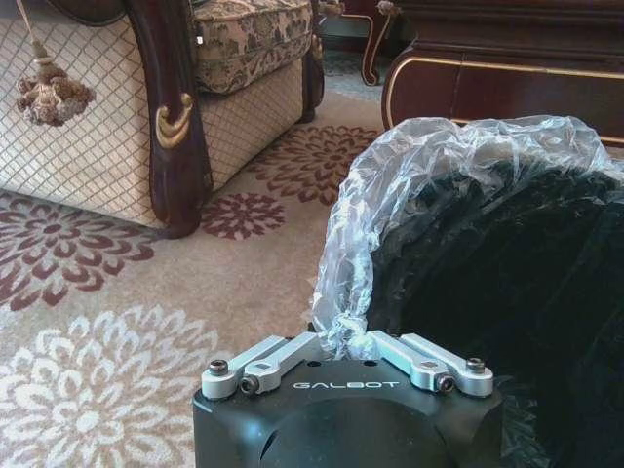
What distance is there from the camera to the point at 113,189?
80.3 centimetres

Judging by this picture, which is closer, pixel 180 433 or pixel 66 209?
pixel 180 433

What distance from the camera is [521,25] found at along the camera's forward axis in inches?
21.51

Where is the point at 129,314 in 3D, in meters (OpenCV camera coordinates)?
(-0.350, 0.141, 0.726)

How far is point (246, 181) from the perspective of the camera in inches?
45.12

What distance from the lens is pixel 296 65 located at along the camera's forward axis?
4.281 feet

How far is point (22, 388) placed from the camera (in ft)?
1.97

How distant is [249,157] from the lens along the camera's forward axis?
3.741 feet

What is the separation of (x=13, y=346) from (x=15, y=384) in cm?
8.8

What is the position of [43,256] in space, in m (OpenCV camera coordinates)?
(-0.607, 0.038, 0.856)

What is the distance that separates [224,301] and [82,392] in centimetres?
27.2

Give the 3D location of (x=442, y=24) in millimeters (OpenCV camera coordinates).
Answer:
(196, -329, 583)

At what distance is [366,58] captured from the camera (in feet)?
6.31

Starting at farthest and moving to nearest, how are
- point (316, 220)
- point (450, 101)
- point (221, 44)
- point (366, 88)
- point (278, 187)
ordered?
point (366, 88) > point (278, 187) > point (316, 220) > point (221, 44) > point (450, 101)

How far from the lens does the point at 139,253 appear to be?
2.860ft

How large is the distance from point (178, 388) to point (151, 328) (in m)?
0.15

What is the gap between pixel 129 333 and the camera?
27.15 inches

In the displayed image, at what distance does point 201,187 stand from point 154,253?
187 mm

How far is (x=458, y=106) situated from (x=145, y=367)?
68.2 cm

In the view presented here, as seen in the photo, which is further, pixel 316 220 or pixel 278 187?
pixel 278 187

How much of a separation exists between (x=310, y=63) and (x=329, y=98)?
16.34 inches

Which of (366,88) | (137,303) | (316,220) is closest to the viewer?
(137,303)

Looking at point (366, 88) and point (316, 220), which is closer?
point (316, 220)
